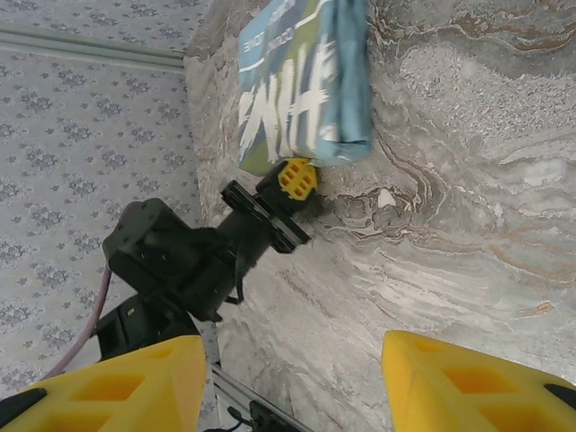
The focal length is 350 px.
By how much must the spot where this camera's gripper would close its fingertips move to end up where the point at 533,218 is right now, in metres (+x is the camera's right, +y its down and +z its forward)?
(0.160, -0.034, 0.137)

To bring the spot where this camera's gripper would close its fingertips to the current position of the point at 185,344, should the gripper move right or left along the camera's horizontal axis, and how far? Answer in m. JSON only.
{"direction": "left", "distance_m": 0.026}

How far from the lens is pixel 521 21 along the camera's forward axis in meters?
0.23

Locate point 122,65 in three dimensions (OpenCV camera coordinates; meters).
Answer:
(-0.374, -0.340, 0.784)

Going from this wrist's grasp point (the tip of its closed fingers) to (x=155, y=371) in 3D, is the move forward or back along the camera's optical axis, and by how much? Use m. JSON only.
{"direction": "back", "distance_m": 0.022}

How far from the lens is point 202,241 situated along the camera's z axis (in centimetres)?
31.9

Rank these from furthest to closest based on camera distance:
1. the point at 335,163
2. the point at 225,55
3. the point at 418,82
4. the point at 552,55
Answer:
the point at 225,55
the point at 335,163
the point at 418,82
the point at 552,55

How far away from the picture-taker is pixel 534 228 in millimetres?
230

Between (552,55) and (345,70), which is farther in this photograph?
(345,70)

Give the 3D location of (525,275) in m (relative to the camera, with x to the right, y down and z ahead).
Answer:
(0.161, 0.041, 0.237)

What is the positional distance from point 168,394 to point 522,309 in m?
0.25

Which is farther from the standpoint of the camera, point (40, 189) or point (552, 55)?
point (40, 189)

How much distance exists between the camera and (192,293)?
0.32 m

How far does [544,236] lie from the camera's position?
225 mm

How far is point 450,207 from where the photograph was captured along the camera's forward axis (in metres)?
0.28

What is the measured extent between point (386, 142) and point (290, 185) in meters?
0.11

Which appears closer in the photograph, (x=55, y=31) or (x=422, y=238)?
(x=422, y=238)

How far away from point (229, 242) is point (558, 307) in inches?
10.26

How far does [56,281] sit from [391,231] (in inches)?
25.72

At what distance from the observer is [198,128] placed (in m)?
0.75

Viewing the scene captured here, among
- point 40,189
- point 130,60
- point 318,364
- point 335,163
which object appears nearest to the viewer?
point 335,163

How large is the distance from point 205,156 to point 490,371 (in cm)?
70.9

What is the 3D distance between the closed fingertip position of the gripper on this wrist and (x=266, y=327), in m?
0.49

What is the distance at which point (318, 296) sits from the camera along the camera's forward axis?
440 millimetres

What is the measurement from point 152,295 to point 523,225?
29.2 centimetres

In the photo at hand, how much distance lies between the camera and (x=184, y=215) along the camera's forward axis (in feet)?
2.69

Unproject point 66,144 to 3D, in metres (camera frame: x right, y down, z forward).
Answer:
(-0.454, -0.147, 0.709)
